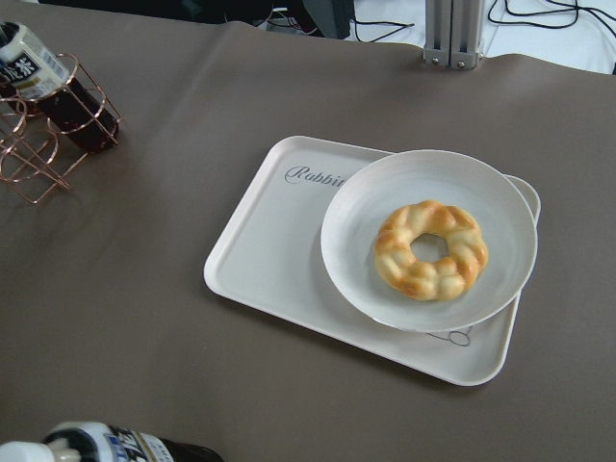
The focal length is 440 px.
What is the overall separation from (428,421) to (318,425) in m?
0.094

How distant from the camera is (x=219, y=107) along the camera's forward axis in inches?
24.94

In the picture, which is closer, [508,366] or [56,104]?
[508,366]

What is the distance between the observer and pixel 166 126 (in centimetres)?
63.9

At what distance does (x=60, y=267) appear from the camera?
0.548 meters

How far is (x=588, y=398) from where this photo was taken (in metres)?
0.351

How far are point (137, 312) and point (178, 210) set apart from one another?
0.134 m

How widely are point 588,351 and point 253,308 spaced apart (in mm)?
303

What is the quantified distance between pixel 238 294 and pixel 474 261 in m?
0.236

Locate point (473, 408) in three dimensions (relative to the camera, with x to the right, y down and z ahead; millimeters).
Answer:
(135, 147, 365)

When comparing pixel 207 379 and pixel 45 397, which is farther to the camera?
pixel 45 397

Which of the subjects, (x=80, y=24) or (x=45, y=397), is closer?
(x=45, y=397)

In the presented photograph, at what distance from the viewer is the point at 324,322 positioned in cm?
43.0

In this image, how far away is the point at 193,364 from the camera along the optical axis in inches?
17.40

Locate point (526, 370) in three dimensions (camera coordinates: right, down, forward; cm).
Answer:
(18.2, 11.7, 37.1)

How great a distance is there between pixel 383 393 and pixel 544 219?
9.05 inches

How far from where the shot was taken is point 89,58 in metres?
0.782

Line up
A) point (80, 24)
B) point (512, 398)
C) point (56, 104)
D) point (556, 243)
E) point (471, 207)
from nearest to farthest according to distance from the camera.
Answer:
point (512, 398)
point (556, 243)
point (471, 207)
point (56, 104)
point (80, 24)

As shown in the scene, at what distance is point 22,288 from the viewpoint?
54.3 centimetres

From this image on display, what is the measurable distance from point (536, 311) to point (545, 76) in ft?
0.975

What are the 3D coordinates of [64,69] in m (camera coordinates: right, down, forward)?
(-0.304, -0.198, 0.550)

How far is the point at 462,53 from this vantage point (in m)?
0.543

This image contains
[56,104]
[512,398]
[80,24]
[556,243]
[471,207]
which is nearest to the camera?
[512,398]
